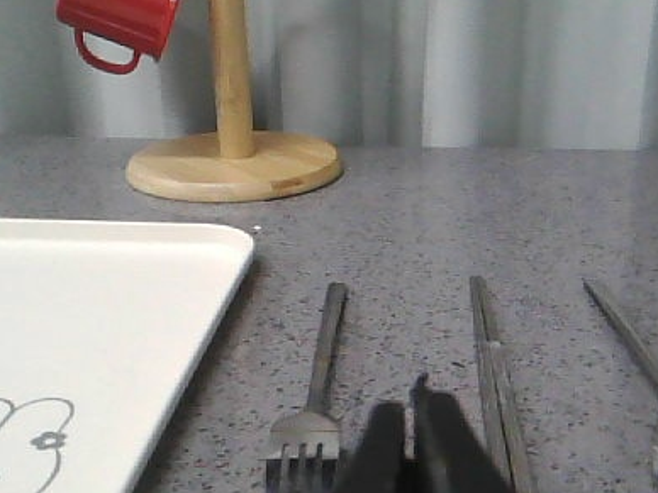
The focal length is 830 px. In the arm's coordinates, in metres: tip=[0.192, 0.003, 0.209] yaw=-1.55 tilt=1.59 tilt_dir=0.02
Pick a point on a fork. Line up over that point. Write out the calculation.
Fork: at (312, 412)
Going straight down, the gripper lands: below the image
Gap right in the image ≈ -0.038 m
Gap up in the image ≈ 0.164 m
Image right, in the arm's axes = (cos(yaw), sin(yaw)) = (cos(-1.55), sin(-1.55)) = (0.021, -1.000)
Image up, in the arm's axes = (-sin(yaw), cos(yaw)) = (1.000, 0.021)
Move = gap right · image right + gap up · image up = -0.038 · (0.021, -1.000) + 0.164 · (1.000, 0.021) = (0.163, 0.041) m
Target = tip + move = (0.192, 0.003) + (0.163, 0.041) = (0.355, 0.044) m
Distance to move = √(0.163² + 0.041²) = 0.168 m
Lined up already (within 0.02 m)? 0.168 ≥ 0.02, so no
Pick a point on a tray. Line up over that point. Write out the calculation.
Tray: at (68, 304)
Going straight down, the gripper lands: below the image
Gap right in the image ≈ -0.162 m
Gap up in the image ≈ 0.260 m
Image right, in the arm's axes = (cos(yaw), sin(yaw)) = (cos(-1.55), sin(-1.55)) = (0.021, -1.000)
Image up, in the arm's axes = (-sin(yaw), cos(yaw)) = (1.000, 0.021)
Move = gap right · image right + gap up · image up = -0.162 · (0.021, -1.000) + 0.260 · (1.000, 0.021) = (0.257, 0.167) m
Target = tip + move = (0.192, 0.003) + (0.257, 0.167) = (0.449, 0.170) m
Distance to move = √(0.257² + 0.167²) = 0.306 m
Lined up already (within 0.02 m)? 0.306 ≥ 0.02, so no
